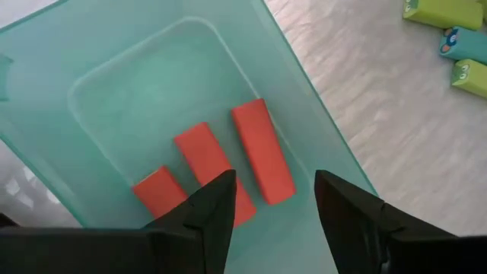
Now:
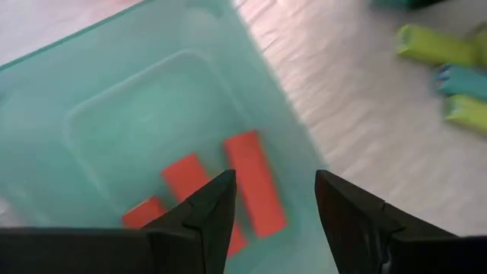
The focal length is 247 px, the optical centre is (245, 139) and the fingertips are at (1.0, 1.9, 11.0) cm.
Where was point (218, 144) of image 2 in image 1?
[226, 113]
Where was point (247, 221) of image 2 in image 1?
[257, 190]
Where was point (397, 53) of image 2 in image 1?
[405, 17]
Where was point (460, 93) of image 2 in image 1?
[468, 59]
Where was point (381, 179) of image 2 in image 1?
[389, 146]
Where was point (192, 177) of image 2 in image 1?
[202, 145]
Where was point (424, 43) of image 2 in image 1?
[432, 5]
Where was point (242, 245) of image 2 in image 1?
[251, 213]
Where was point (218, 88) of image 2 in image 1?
[224, 57]
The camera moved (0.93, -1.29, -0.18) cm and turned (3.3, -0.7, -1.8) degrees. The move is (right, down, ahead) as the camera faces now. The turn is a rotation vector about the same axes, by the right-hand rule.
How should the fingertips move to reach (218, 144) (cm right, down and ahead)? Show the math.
In image 1: (226, 113)
Lens distortion: small
With the camera's turn undone = (226, 113) rotated by (-3.3, 0.7, 1.8) degrees = (230, 127)
Shift in y = 127 - 144 = -17 px
Pixels from centre = 127 - 139 = -12 px
Depth = (focal length × move down - pixels from centre × move ahead) / shift = (247 × (-1.29) - (-12) × (-0.18)) / (-17) = (-318.63 - 2.16) / (-17) = -320.79 / (-17) = 18.9 cm
Right of the camera = (x - centre x) × depth / focal length = (218 - 245) × 18.9 / 247 = -2.1 cm
Down from the camera = (y - centre y) × depth / focal length = (144 - 139) × 18.9 / 247 = 0.4 cm
Offset = (right, down, depth) - fingertips = (-2.1, 0.4, 18.9) - (1.0, 1.9, 11.0) = (-3.1, -1.5, 7.9) cm
Is that point where the fingertips would close? no
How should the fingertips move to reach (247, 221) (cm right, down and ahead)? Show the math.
In image 1: (257, 190)
Lens distortion: small
With the camera's turn undone = (257, 190) rotated by (-3.3, 0.7, 1.8) degrees = (258, 205)
Shift in y = 205 - 221 = -16 px
Pixels from centre = 205 - 139 = 66 px
Depth = (focal length × move down - pixels from centre × move ahead) / shift = (247 × (-1.29) - 66 × (-0.18)) / (-16) = (-318.63 - (-11.88)) / (-16) = -306.75 / (-16) = 19.2 cm
Right of the camera = (x - centre x) × depth / focal length = (247 - 245) × 19.2 / 247 = 0.2 cm
Down from the camera = (y - centre y) × depth / focal length = (221 - 139) × 19.2 / 247 = 6.4 cm
Offset = (right, down, depth) - fingertips = (0.2, 6.4, 19.2) - (1.0, 1.9, 11.0) = (-0.8, 4.5, 8.2) cm
Is that point where the fingertips would close? no
